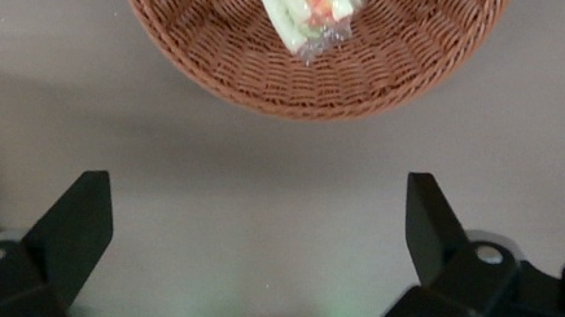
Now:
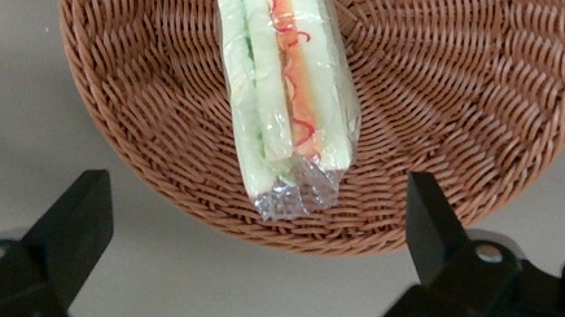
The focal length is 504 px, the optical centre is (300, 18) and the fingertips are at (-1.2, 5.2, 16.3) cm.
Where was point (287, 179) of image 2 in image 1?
[314, 33]
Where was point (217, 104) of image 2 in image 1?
[258, 28]
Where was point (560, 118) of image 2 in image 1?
out of view
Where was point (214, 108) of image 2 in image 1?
[257, 32]
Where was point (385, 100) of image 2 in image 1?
out of view
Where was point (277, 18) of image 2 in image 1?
out of view
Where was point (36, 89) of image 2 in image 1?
[123, 64]
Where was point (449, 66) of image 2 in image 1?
out of view
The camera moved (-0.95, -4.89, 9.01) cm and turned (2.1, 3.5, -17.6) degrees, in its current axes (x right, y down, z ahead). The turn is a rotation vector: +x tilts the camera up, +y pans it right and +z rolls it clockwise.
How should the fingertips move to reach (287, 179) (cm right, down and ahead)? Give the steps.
Same point in image 1: (314, 33)
Lens distortion: small
With the camera's turn undone = (314, 33) rotated by (-2.1, -3.5, 17.6) degrees = (276, 50)
Disparity in y = 50 − 179 = -129 px
Pixels from centre = 50 − 18 = 32 px
Depth = (focal length × move down − pixels from centre × move ahead) ÷ disparity = (504 × (-4.89) − 32 × 9.01) ÷ (-129) = (-2464.56 − 288.32) ÷ (-129) = -2752.88 ÷ (-129) = 21.3 cm
Right of the camera = (x − centre x) × depth ÷ focal length = (287 − 300) × 21.3 ÷ 504 = -0.5 cm
Down from the camera = (y − centre y) × depth ÷ focal length = (179 − 18) × 21.3 ÷ 504 = 6.8 cm
Offset = (right, down, depth) − fingertips = (-0.5, 6.8, 21.3) − (-1.2, 5.2, 16.3) = (0.7, 1.6, 5.0) cm
Between the fingers? no
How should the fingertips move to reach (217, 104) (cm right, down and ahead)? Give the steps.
Same point in image 1: (258, 28)
Lens distortion: small
With the camera's turn undone = (258, 28) rotated by (-2.1, -3.5, 17.6) degrees = (223, 28)
Disparity in y = 28 − 104 = -76 px
Pixels from centre = 28 − 18 = 10 px
Depth = (focal length × move down − pixels from centre × move ahead) ÷ disparity = (504 × (-4.89) − 10 × 9.01) ÷ (-76) = (-2464.56 − 90.1) ÷ (-76) = -2554.66 ÷ (-76) = 33.6 cm
Right of the camera = (x − centre x) × depth ÷ focal length = (217 − 300) × 33.6 ÷ 504 = -5.5 cm
Down from the camera = (y − centre y) × depth ÷ focal length = (104 − 18) × 33.6 ÷ 504 = 5.7 cm
Offset = (right, down, depth) − fingertips = (-5.5, 5.7, 33.6) − (-1.2, 5.2, 16.3) = (-4.3, 0.5, 17.3) cm
Between the fingers? no
